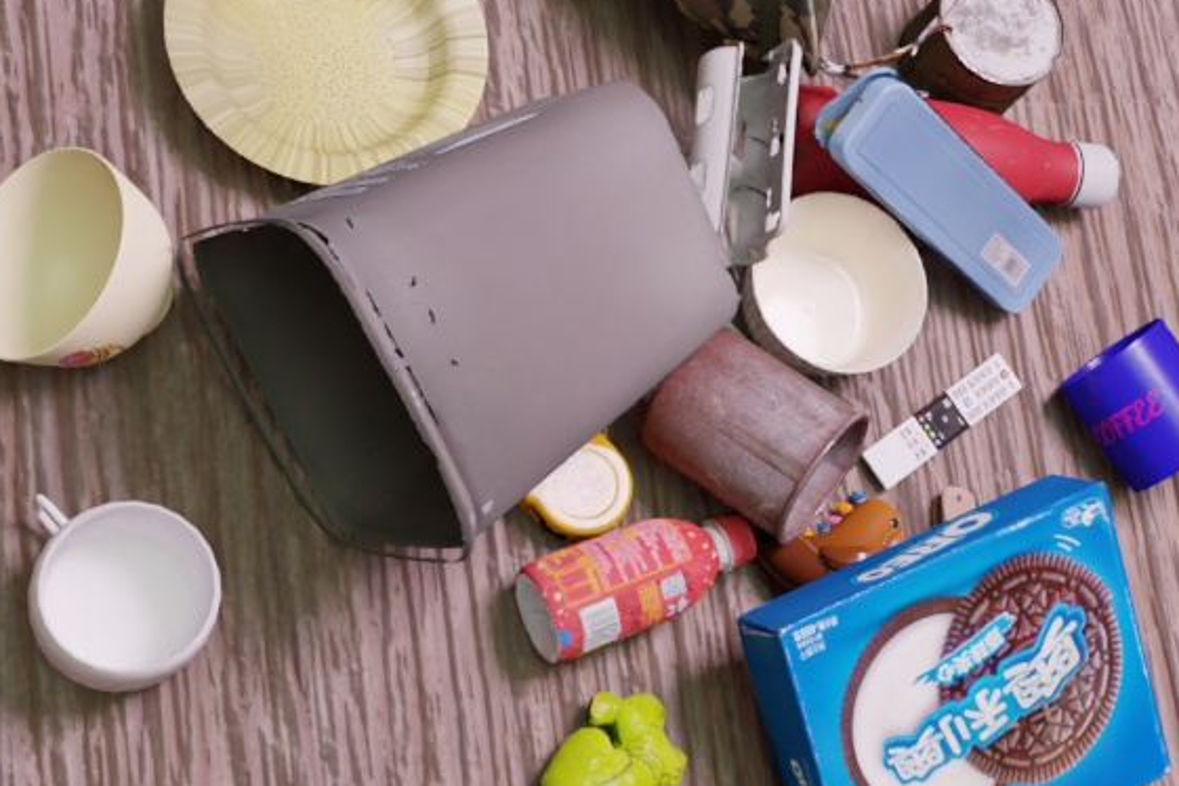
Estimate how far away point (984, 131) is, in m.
1.21
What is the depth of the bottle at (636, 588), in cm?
110.9
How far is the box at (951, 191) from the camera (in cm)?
120.3
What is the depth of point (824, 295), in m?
1.16
